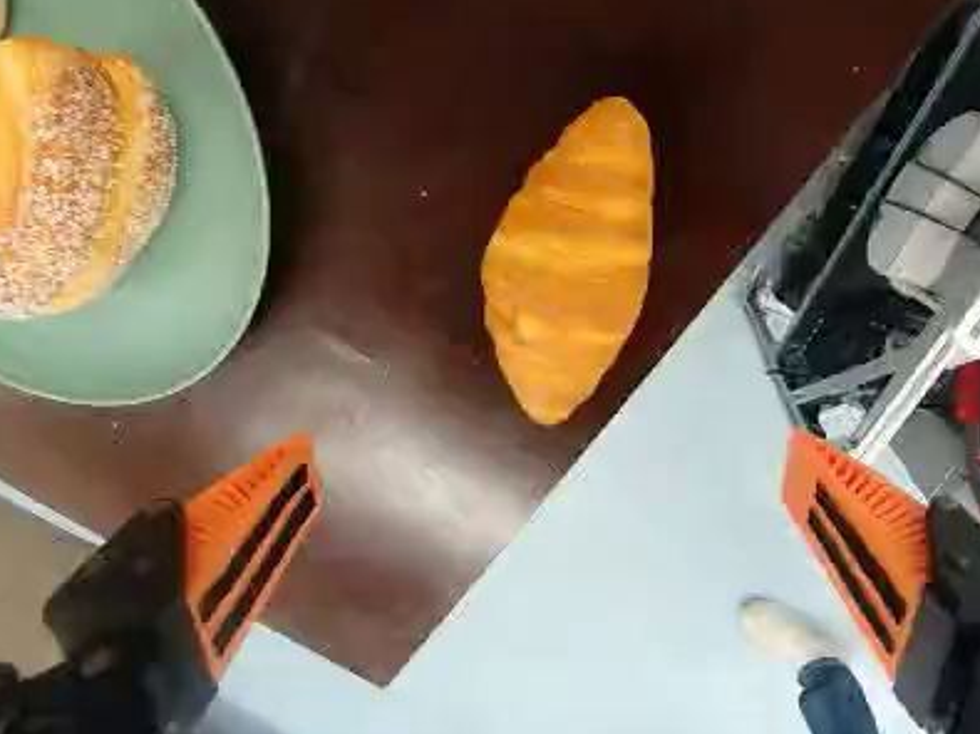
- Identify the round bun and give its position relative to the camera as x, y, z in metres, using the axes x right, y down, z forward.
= (-0.183, -0.060, 0.221)
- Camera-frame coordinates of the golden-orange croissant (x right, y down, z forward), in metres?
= (0.006, -0.022, 0.226)
